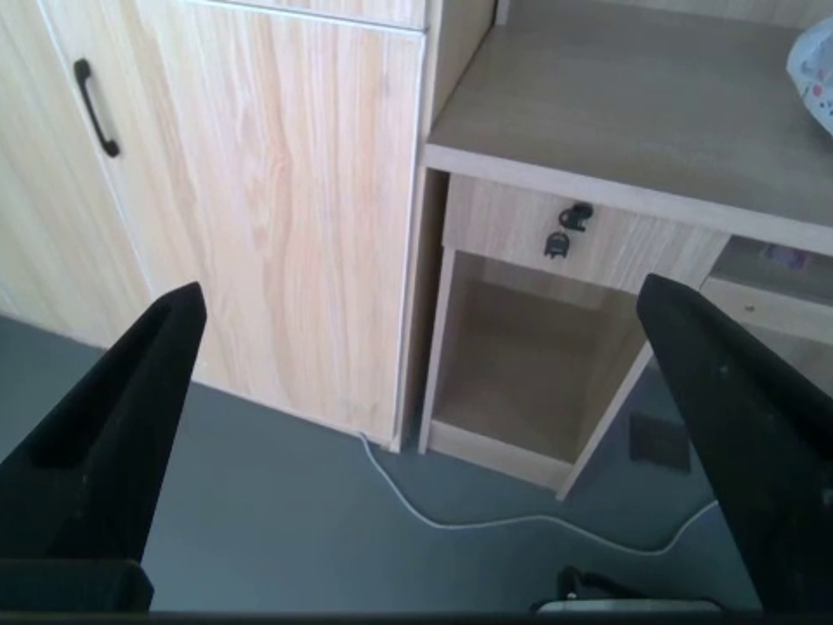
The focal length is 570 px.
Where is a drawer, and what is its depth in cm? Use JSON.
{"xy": [630, 245], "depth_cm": 61.8}
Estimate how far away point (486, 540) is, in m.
1.062
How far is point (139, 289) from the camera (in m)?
1.046
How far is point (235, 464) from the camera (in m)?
1.175
